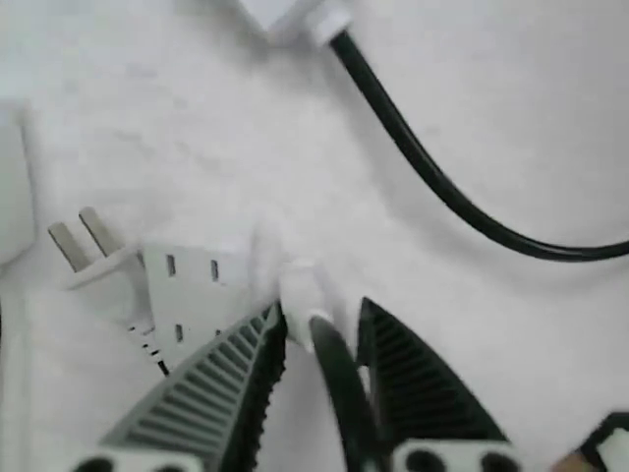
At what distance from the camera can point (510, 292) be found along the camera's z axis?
12.7 cm

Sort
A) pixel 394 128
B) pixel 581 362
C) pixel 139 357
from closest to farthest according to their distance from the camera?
pixel 394 128 → pixel 581 362 → pixel 139 357

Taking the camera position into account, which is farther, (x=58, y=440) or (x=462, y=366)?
(x=58, y=440)

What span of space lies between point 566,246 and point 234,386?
9.4cm

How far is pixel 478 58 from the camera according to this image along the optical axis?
110 millimetres

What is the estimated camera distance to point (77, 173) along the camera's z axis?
0.448 feet

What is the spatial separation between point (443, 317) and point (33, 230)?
13.3 cm

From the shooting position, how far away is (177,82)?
12.4 centimetres

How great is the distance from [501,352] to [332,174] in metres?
0.073

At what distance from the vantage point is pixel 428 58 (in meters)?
0.112

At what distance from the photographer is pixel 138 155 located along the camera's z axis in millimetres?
132

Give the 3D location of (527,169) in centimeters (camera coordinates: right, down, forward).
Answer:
(5.6, -1.8, 11.6)

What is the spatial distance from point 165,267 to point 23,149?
0.185ft

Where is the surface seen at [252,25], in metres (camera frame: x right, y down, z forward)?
(-0.016, -0.054, 0.114)

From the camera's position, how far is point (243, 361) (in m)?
0.100

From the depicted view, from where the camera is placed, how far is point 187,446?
77 mm

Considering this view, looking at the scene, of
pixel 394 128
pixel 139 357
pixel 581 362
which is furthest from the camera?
pixel 139 357

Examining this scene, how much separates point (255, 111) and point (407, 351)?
75 mm

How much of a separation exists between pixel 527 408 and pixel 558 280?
0.043m

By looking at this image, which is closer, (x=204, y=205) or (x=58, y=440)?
(x=204, y=205)

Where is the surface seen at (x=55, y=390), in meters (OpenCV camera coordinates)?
(-0.096, 0.057, 0.164)

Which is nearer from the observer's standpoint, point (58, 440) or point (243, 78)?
point (243, 78)

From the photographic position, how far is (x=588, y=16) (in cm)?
10.4
